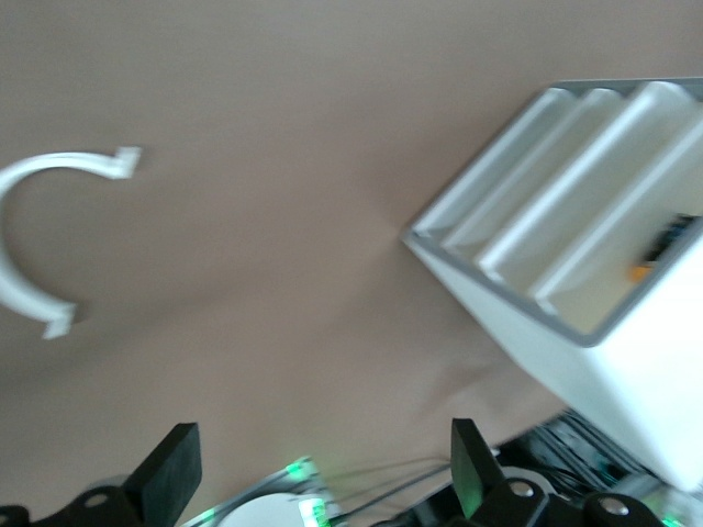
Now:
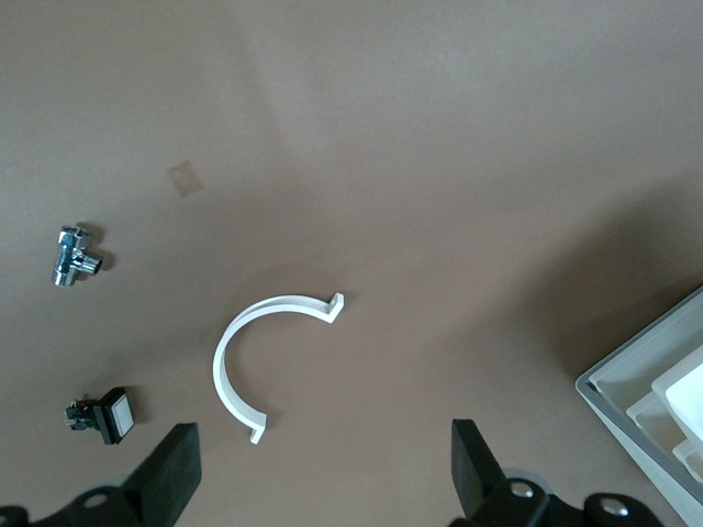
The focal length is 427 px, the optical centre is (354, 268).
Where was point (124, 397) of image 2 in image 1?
out of view
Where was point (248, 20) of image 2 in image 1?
out of view
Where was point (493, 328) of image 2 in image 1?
[313, 182]
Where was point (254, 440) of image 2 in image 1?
[50, 335]
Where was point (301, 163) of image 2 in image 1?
out of view
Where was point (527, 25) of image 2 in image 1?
out of view
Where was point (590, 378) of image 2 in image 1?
[415, 226]
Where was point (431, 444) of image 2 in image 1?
[268, 316]
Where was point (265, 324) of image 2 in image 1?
[33, 191]
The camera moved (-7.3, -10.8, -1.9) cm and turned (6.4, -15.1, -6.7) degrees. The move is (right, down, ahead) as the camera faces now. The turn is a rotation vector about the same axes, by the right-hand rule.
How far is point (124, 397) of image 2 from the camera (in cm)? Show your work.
In image 1: out of view, so can't triangulate
Estimated depth ≈ 45.5 cm
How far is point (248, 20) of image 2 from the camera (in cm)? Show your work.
In image 1: out of view, so can't triangulate
Estimated depth ≈ 36.7 cm
